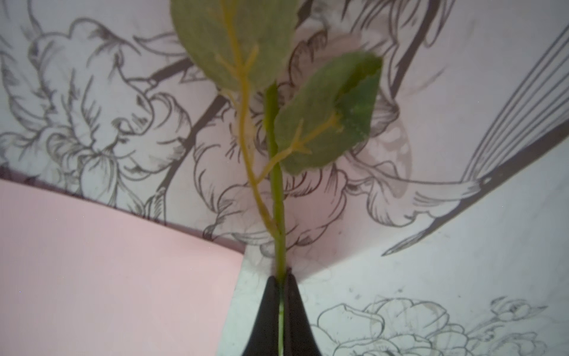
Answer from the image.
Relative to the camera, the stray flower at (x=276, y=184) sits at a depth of 8.1 cm.
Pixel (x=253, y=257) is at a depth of 9.4 cm.
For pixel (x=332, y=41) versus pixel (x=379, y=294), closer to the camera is pixel (x=332, y=41).
